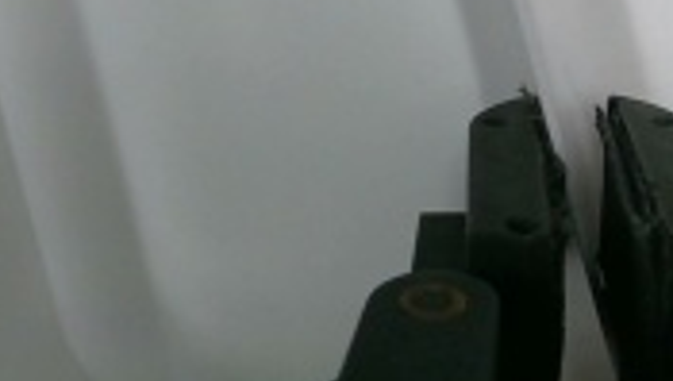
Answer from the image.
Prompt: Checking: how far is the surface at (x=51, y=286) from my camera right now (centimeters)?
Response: Approximately 11.1 cm.

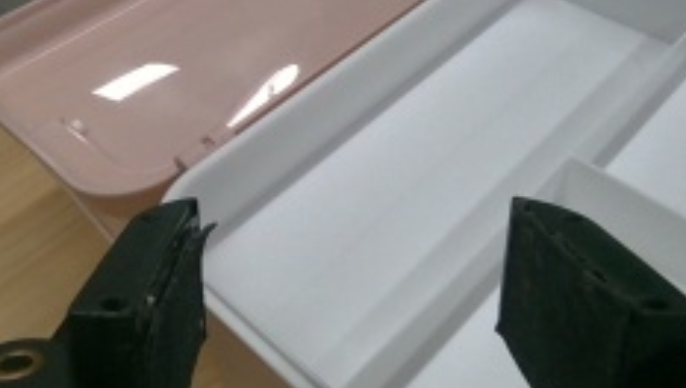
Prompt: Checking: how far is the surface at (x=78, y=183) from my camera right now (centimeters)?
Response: Approximately 20.1 cm.

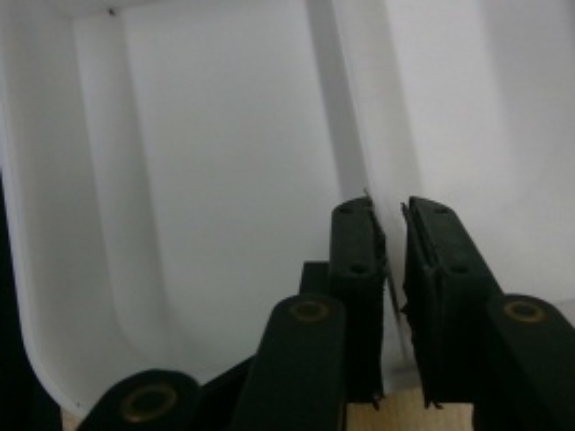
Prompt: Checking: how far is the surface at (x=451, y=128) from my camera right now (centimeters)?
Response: Approximately 12.2 cm.

